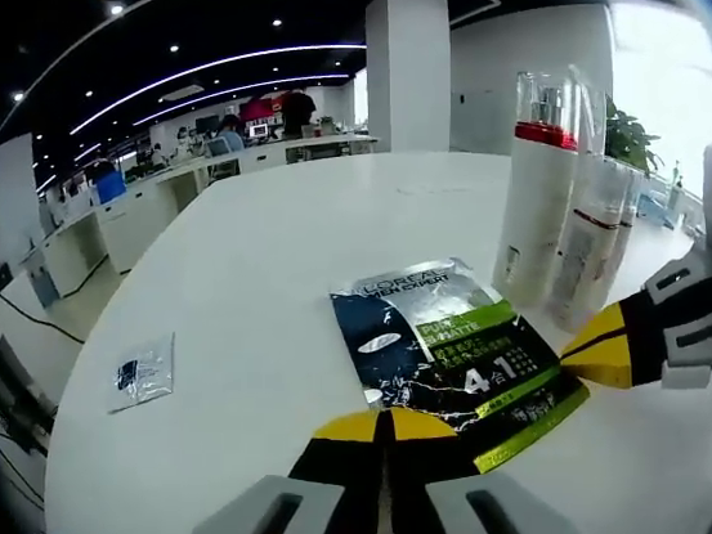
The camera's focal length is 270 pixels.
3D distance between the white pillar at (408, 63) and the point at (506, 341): 9.0 feet
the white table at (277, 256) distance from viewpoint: 0.9 feet
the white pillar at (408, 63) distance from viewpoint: 6.6 feet
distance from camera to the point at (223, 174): 10.6 feet
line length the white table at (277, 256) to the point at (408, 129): 8.3 feet
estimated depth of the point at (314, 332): 0.5 feet
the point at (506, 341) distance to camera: 0.5 feet
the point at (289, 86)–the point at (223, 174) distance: 9.2 feet
